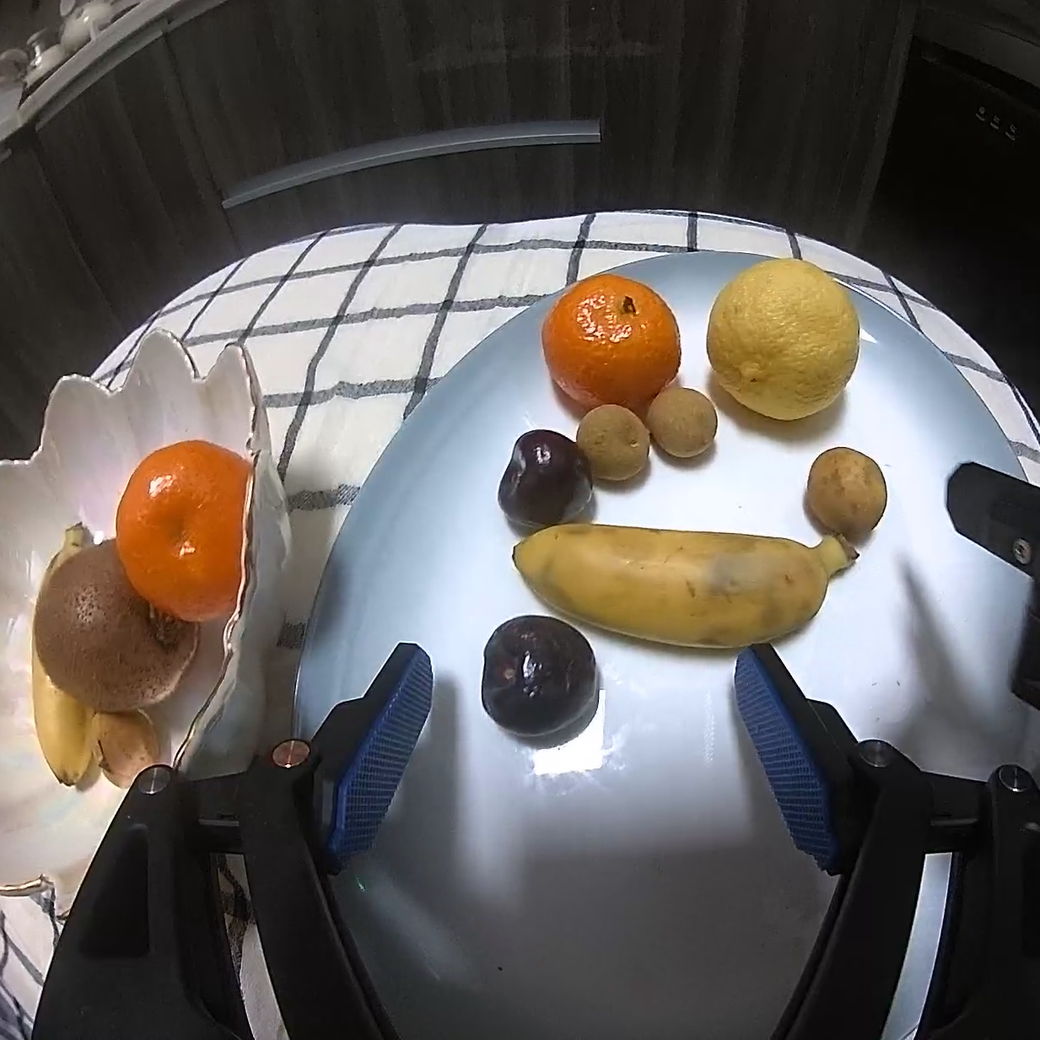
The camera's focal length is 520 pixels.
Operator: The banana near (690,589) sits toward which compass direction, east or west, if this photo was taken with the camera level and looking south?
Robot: west
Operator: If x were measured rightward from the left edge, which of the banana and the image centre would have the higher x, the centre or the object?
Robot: the object
